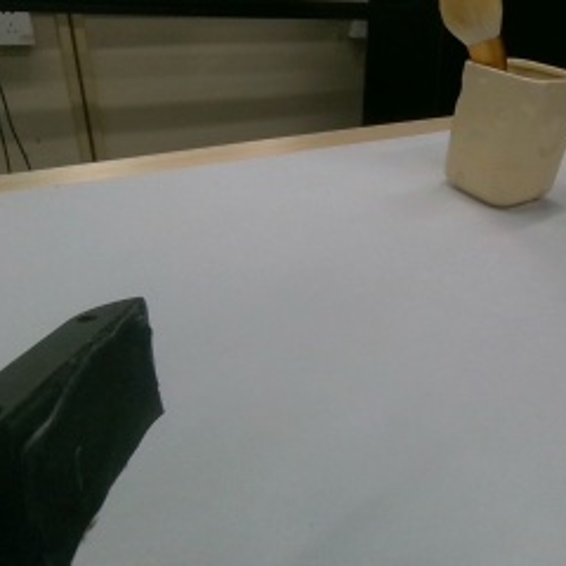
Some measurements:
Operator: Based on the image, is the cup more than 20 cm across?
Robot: nope
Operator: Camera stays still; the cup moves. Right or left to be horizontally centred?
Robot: left
